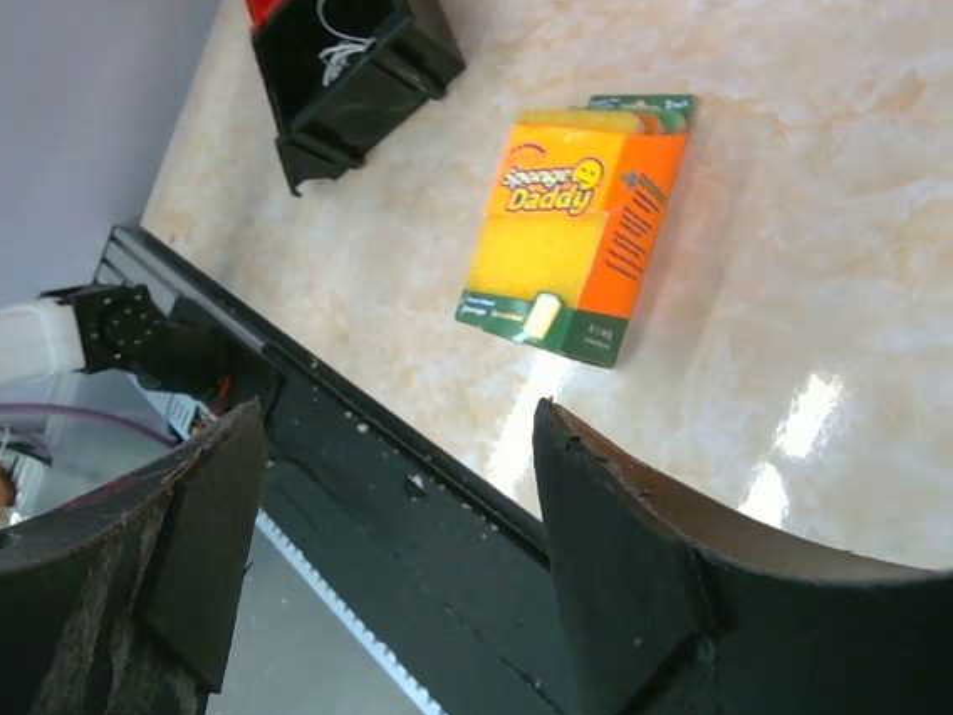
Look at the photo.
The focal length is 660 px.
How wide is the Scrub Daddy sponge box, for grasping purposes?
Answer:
~0.093 m
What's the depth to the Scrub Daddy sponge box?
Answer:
~0.329 m
